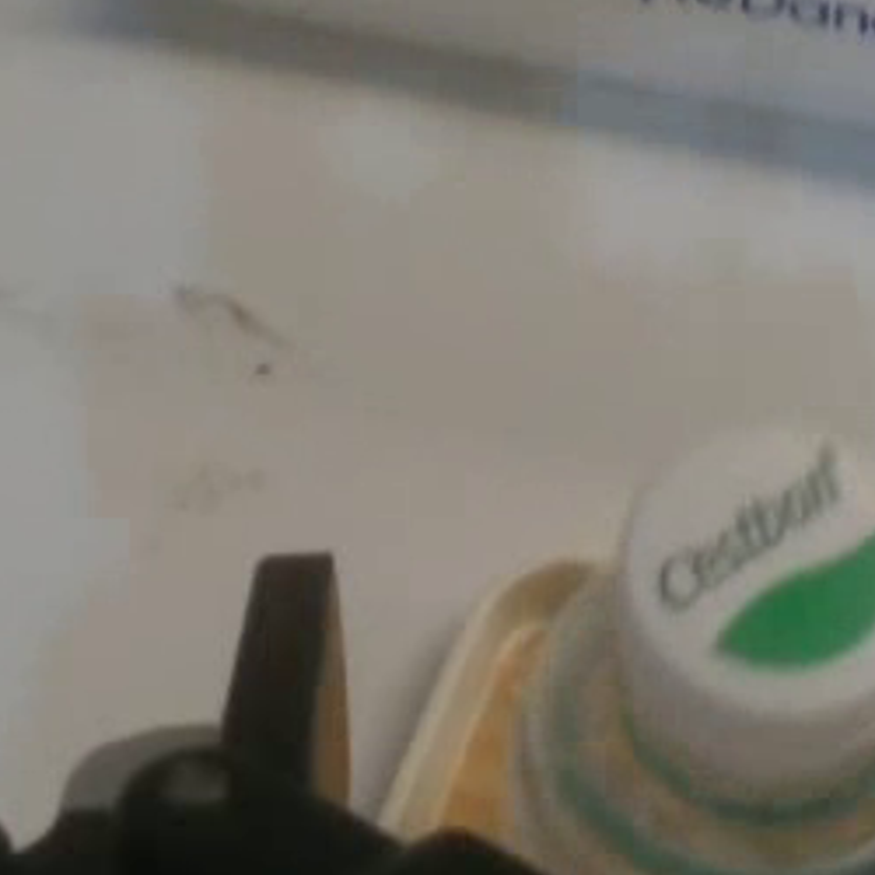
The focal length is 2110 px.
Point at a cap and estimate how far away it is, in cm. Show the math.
Pixel: (771, 586)
Edge pixels: (752, 431), (796, 781)
Size in the image = √((796 − 752)² + (781 − 431)²) = 353 px
Actual size ≈ 3.6 cm
Distance = focal length × actual size ÷ size in the image = 2110 × 3.6 ÷ 353 = 21.5 cm
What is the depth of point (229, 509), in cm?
43.0
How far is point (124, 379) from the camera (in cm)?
44.7
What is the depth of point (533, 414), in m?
0.437
